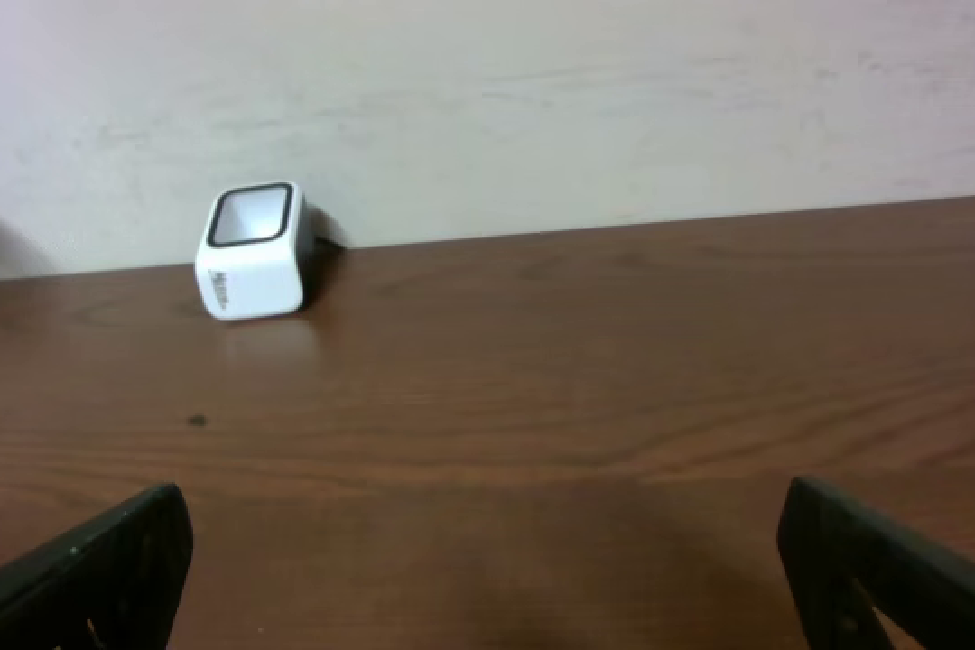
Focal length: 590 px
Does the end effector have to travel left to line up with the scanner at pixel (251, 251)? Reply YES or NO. YES
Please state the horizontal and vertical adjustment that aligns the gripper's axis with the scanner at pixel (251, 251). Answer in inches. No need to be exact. left by 8 in; down by 3 in
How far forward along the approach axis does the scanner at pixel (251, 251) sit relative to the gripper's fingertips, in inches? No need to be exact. 16 in
